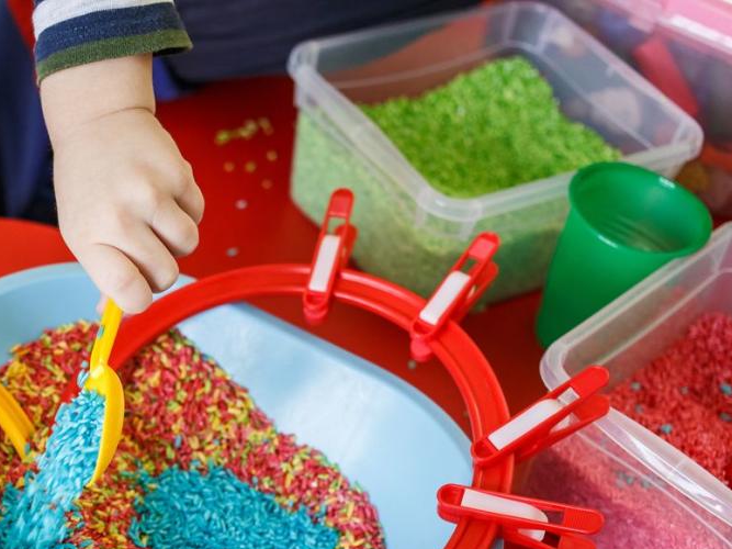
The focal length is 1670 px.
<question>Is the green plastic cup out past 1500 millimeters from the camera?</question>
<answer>Nope</answer>
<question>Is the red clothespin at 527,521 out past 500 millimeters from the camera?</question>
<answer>Yep</answer>
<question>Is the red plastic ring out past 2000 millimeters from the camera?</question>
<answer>Nope</answer>
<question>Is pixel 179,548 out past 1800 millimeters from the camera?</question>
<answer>Nope</answer>
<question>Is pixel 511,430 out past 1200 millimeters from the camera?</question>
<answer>Nope</answer>
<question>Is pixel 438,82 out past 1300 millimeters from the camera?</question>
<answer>Nope</answer>
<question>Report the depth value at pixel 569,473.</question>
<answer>About 790 millimeters</answer>
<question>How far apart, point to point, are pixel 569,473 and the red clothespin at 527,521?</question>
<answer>About 84 millimeters</answer>
